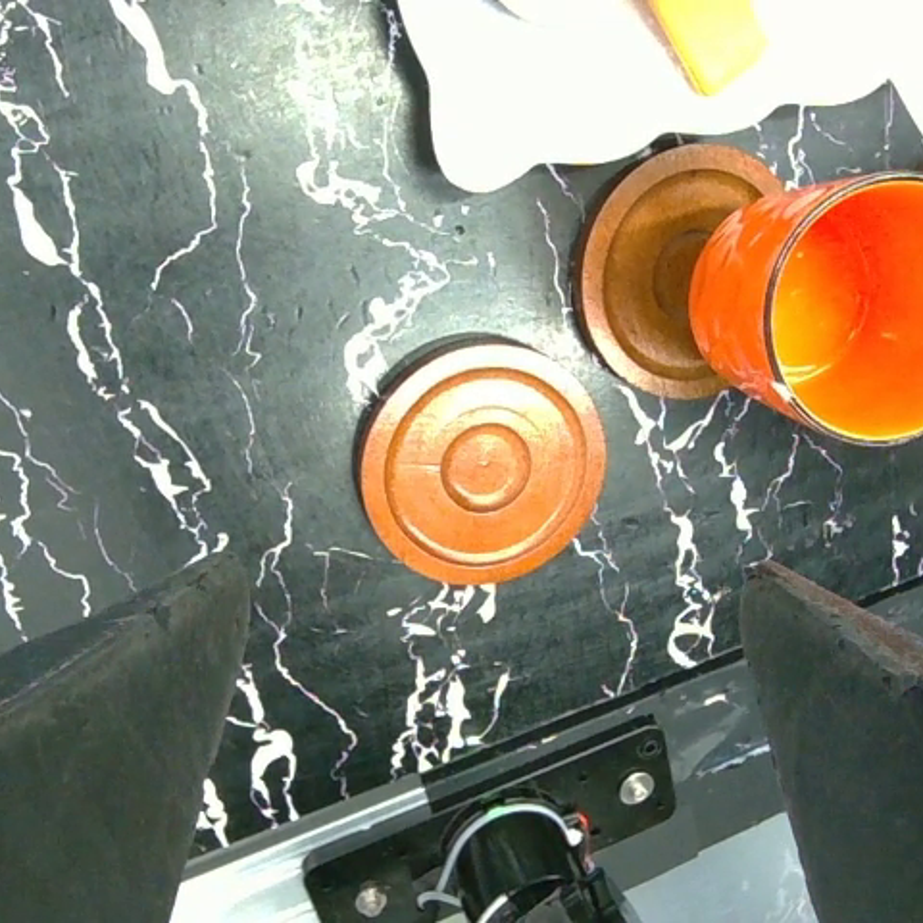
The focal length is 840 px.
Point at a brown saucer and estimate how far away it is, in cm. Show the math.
Location: (697, 181)
Edge pixels: (634, 386), (705, 144)
Span in pixels = √((705 − 634)² + (386 − 144)²) = 252 px
Real span ≈ 10.5 cm
Distance from the camera = focal length × real span / span in pixels = 840 × 10.5 / 252 = 35.0 cm
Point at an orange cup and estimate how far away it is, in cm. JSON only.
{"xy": [850, 287], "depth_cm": 33.0}
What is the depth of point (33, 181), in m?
0.285
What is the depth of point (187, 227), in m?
0.305
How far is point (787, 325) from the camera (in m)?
0.329
